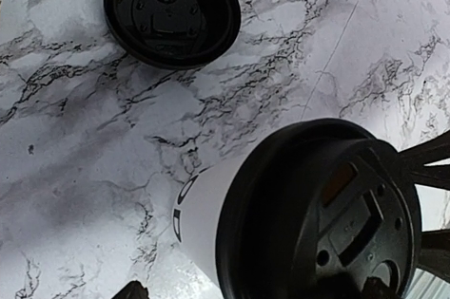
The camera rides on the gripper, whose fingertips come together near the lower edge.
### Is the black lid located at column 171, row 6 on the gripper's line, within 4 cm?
Nope

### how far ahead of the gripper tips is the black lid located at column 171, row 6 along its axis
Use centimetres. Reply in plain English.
The forward distance from the fingertips along the gripper's pointing direction to the black lid located at column 171, row 6 is 15.9 cm.

